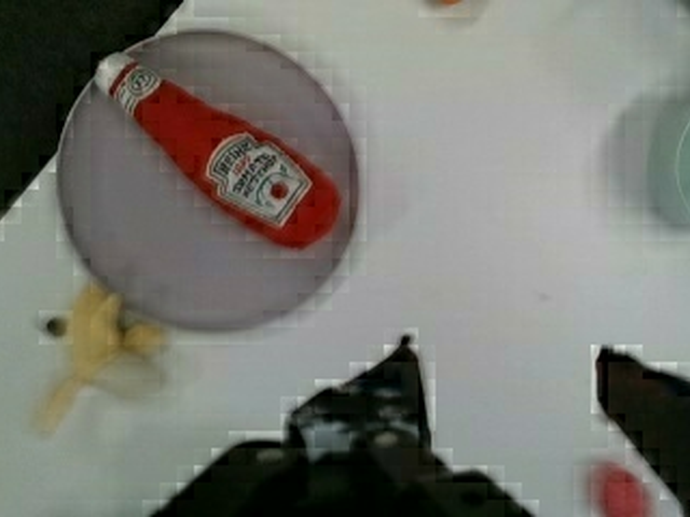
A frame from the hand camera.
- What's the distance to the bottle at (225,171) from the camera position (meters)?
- The depth is 0.488 meters.
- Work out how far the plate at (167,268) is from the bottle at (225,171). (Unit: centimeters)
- Best guess: 10.3 centimeters.
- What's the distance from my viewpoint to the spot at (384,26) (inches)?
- Around 21.3 inches.
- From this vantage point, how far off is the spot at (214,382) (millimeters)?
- Close to 558 millimeters.
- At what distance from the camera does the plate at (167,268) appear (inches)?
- Depth: 21.2 inches.
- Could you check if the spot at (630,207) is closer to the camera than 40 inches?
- Yes
